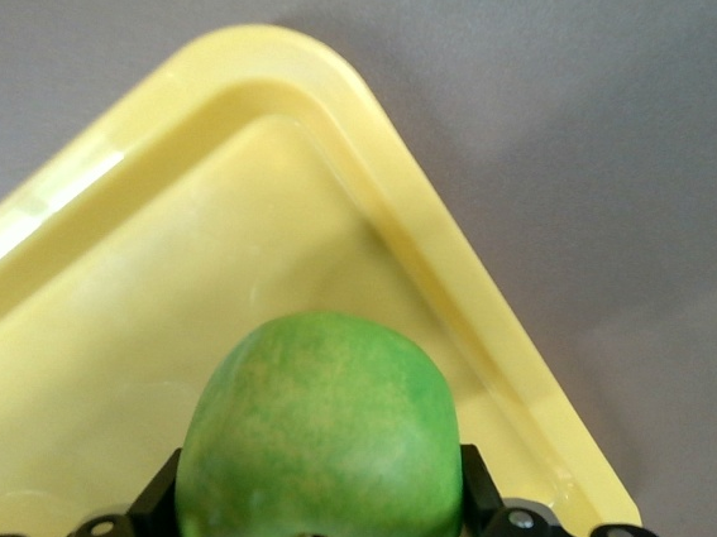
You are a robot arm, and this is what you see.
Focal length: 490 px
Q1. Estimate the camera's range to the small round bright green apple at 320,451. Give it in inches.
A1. Around 4.1 in.

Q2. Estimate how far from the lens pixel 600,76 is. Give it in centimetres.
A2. Around 16.4 cm.

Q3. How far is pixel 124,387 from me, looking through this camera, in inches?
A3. Around 7.8 in.

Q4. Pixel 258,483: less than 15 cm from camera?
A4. Yes.

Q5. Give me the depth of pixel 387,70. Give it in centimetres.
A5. Around 16.2 cm.

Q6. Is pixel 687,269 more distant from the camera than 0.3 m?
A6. No.

